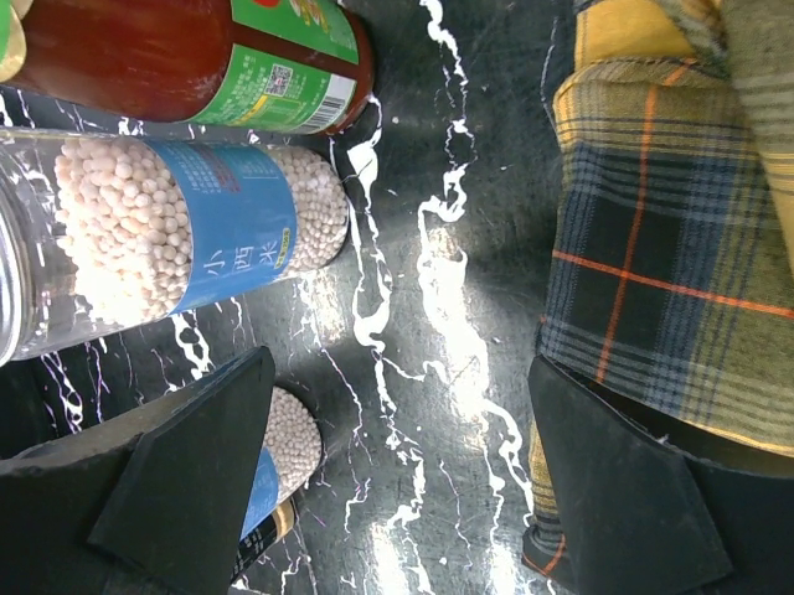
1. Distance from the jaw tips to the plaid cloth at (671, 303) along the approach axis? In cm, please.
About 1.4 cm.
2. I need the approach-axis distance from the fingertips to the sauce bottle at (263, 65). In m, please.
Approx. 0.064 m.
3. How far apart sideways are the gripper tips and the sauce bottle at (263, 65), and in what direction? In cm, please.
3.9 cm left to line up with the sauce bottle at (263, 65).
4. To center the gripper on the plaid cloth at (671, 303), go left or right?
right
